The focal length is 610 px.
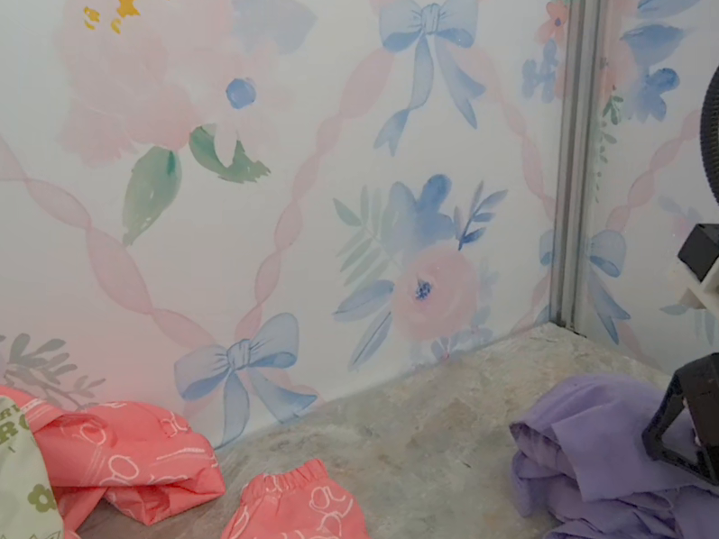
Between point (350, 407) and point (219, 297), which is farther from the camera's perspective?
point (350, 407)

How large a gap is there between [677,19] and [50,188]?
2.300 ft

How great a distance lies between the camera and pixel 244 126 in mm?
589

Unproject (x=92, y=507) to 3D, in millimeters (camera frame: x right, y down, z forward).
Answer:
(-220, 182, 499)

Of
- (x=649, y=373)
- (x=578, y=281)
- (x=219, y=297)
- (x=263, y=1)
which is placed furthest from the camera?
(x=578, y=281)

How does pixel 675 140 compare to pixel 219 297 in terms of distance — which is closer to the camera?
pixel 219 297

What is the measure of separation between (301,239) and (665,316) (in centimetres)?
49.4

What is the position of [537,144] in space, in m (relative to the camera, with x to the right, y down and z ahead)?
(0.241, -0.160, 0.825)

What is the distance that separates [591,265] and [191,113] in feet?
1.979

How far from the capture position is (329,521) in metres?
0.489

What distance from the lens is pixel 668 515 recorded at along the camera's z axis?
1.405 feet

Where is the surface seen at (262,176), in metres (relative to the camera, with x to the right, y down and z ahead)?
(-0.099, -0.089, 0.612)

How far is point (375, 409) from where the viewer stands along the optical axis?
680 millimetres

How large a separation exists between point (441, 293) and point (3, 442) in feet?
1.756

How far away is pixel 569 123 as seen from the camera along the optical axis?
830 mm

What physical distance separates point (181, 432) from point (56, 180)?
24.7cm

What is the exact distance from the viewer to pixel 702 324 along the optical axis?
76.3cm

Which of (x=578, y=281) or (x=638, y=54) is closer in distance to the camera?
(x=638, y=54)

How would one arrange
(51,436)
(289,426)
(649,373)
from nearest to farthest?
(51,436) < (289,426) < (649,373)

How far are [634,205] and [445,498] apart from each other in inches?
18.54

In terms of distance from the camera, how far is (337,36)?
622 millimetres

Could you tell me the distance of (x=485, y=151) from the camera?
77.6 centimetres

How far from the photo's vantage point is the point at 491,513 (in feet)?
1.736
